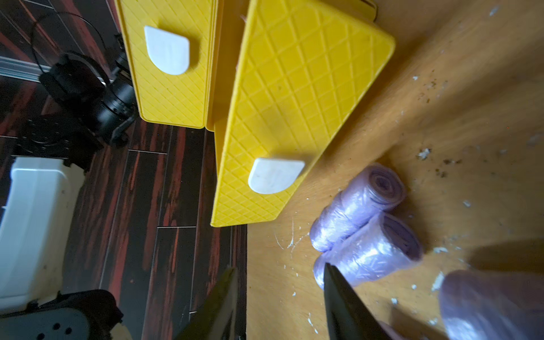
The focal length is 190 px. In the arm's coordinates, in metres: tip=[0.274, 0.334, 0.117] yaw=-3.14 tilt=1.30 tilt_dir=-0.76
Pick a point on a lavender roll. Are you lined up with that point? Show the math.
Lavender roll: pixel (371, 253)
Spot straight below the gripper: (399, 266)
Error right in the picture ≈ -0.015 m
Error up in the picture ≈ 0.006 m
Picture right, in the arm's axes = (cos(yaw), sin(yaw)) = (cos(-3.14), sin(-3.14)) = (-1.000, -0.002)
Picture up, in the arm's axes = (-sin(yaw), cos(yaw)) = (0.002, -1.000)
Move = error right × picture right + error up × picture up = -0.015 × (-1.000, -0.002) + 0.006 × (0.002, -1.000) = (0.015, -0.006) m
Target = tip + move = (0.274, 0.334) + (0.015, -0.006) = (0.289, 0.328) m
Distance to move = √(0.015² + (-0.006)²) = 0.016 m
Lined up (within 0.02 m)? 0.016 < 0.02, so yes
